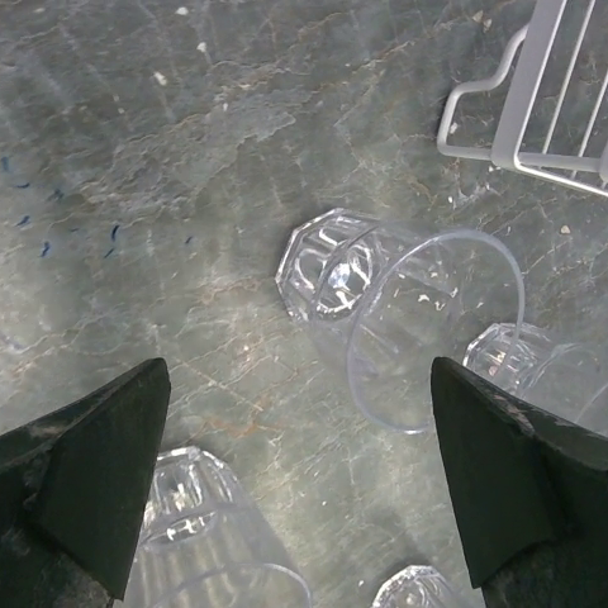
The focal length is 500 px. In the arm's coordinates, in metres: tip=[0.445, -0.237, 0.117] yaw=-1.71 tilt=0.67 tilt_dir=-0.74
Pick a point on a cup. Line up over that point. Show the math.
Cup: pixel (392, 317)
Spot straight below the gripper: (211, 280)
Gap right in the picture ~ 0.105 m
Gap up in the picture ~ -0.037 m
Picture right, in the arm's axes = (cos(yaw), sin(yaw)) = (cos(-1.71), sin(-1.71)) = (-0.139, -0.990)
Picture up, in the arm's axes = (-sin(yaw), cos(yaw)) = (0.990, -0.139)
Move = gap right * picture right + gap up * picture up = 0.105 * (-0.139, -0.990) + (-0.037) * (0.990, -0.139) = (-0.051, -0.099) m
Target = tip + move = (0.445, -0.237) + (-0.051, -0.099) = (0.394, -0.336) m
Length of the move = sqrt((-0.051)**2 + (-0.099)**2) = 0.111 m
Lined up to begin with (within 0.02 m)? 0.111 >= 0.02, so no
